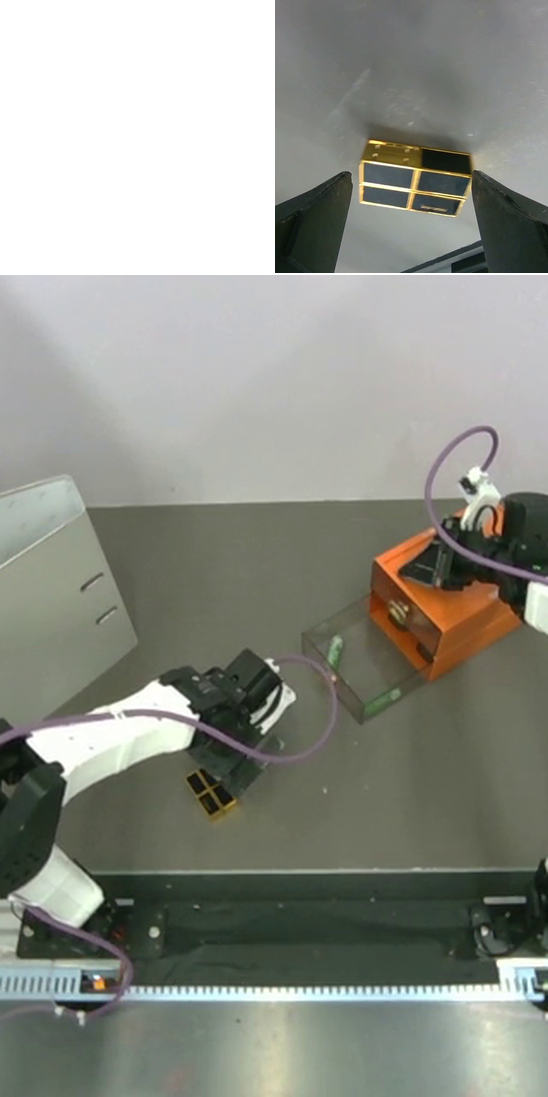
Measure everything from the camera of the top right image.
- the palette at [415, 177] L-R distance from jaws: right by 0.3 cm
